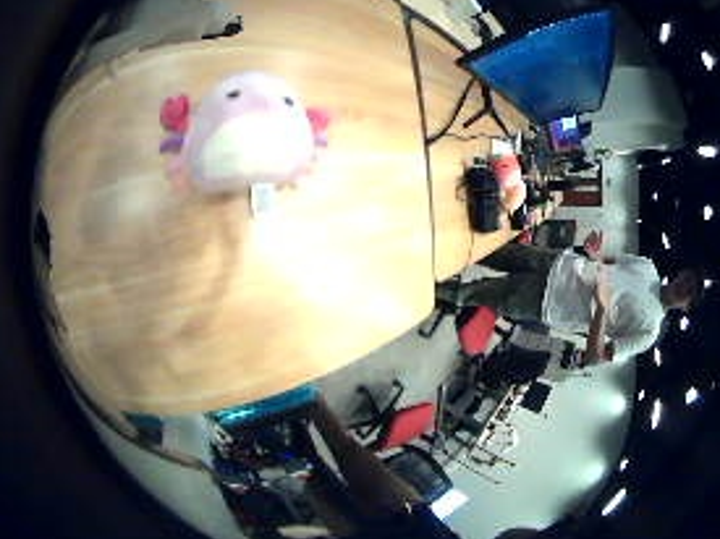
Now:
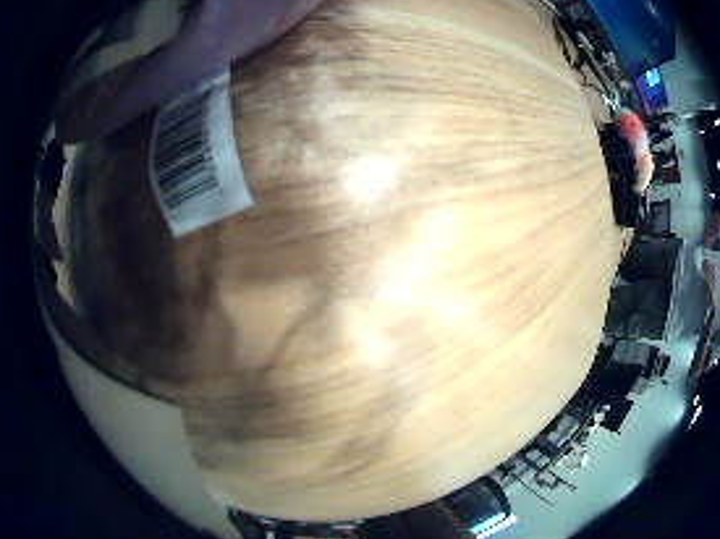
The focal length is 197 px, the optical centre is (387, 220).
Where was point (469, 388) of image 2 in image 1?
[341, 260]
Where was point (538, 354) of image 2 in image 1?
[369, 262]
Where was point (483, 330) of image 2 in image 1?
[344, 243]
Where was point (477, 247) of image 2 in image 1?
[343, 221]
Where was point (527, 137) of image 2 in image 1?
[367, 191]
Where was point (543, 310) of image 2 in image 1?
[368, 244]
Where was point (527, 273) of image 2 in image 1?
[360, 231]
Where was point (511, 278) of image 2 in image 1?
[354, 231]
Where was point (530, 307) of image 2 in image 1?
[361, 241]
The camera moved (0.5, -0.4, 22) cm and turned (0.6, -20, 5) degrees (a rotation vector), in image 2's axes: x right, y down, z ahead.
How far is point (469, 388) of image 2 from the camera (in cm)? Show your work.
In image 1: (341, 260)
Lens distortion: too large to triangulate
Depth by eye ≈ 5.8 cm
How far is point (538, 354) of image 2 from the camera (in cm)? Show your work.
In image 1: (369, 262)
Lens distortion: too large to triangulate
Depth by eye ≈ 7.2 cm
